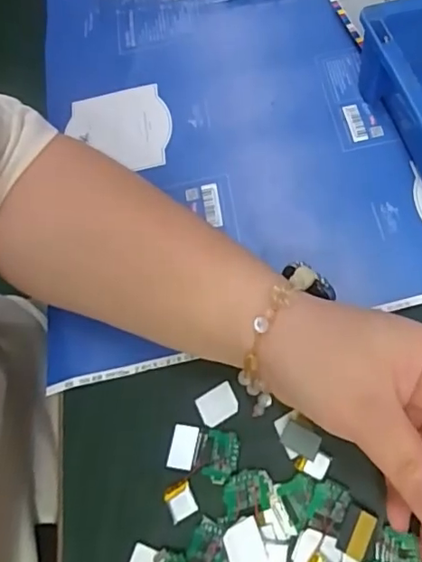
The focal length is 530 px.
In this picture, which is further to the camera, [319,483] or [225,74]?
[225,74]

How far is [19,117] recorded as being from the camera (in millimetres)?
325

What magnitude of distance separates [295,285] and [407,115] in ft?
0.558

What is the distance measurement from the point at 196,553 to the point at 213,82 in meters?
0.305

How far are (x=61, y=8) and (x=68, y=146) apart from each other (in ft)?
0.669

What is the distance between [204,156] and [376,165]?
12.6 centimetres

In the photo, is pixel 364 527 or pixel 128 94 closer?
pixel 364 527

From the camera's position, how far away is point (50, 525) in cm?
38.5

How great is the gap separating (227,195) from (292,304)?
0.418 feet

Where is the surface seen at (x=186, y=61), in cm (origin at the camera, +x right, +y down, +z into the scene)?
(-2.0, -18.2, 41.4)

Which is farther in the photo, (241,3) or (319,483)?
(241,3)

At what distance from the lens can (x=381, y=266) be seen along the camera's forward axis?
0.332m

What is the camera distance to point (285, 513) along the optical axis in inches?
12.08

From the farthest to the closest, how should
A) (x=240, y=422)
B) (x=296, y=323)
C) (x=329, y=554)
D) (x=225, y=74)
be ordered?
1. (x=225, y=74)
2. (x=240, y=422)
3. (x=329, y=554)
4. (x=296, y=323)

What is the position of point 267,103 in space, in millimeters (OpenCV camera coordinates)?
(44, -136, 382)

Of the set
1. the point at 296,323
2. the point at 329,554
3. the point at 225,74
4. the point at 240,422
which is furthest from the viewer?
the point at 225,74

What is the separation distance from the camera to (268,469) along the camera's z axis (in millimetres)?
316

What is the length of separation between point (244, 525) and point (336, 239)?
16.6cm

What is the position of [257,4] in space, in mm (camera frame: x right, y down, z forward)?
(40, -243, 422)

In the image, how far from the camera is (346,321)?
0.264 m

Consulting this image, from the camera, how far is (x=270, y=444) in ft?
1.046

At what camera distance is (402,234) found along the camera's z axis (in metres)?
0.335

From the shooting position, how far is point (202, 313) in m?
0.277
